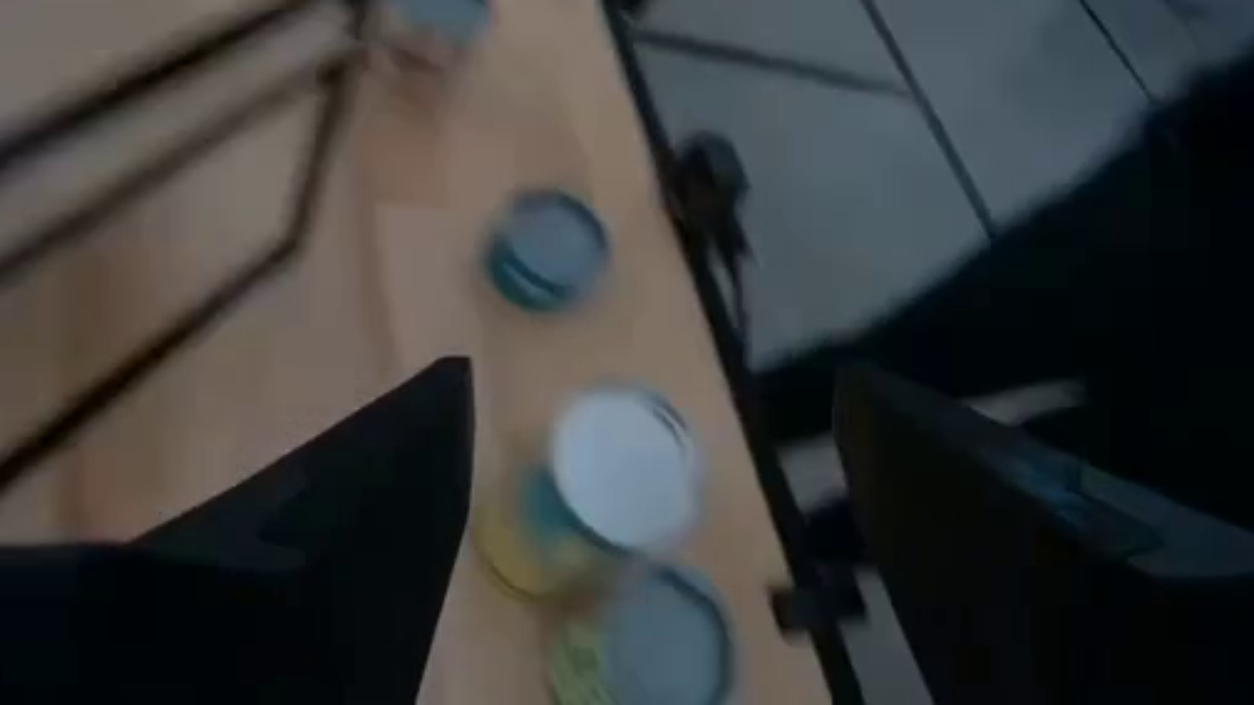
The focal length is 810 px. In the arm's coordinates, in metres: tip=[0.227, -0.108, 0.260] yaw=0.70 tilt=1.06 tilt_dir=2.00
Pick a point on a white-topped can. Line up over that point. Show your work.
White-topped can: pixel (619, 470)
Spot straight below the gripper: below the image
Offset right in the image: about 0.077 m
Offset up in the image: about 0.071 m
Image right, in the arm's axes = (cos(yaw), sin(yaw)) = (cos(0.70), sin(0.70)) = (0.765, 0.644)
Image up, in the arm's axes = (-sin(yaw), cos(yaw)) = (-0.644, 0.765)
Move = offset right * image right + offset up * image up = 0.077 * (0.765, 0.644) + 0.071 * (-0.644, 0.765) = (0.013, 0.104) m
New position = tip + move = (0.227, -0.108) + (0.013, 0.104) = (0.240, -0.004) m
Distance to move = sqrt(0.013^2 + 0.104^2) = 0.105 m
Already lined up (within 0.02 m)? 0.105 >= 0.02, so no
